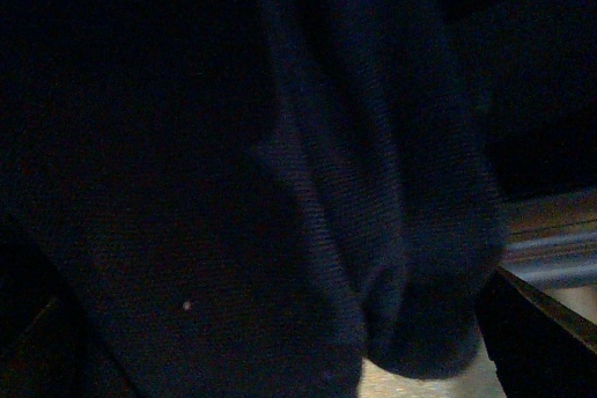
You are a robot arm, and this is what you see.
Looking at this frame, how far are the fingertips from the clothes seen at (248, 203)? 28 mm.
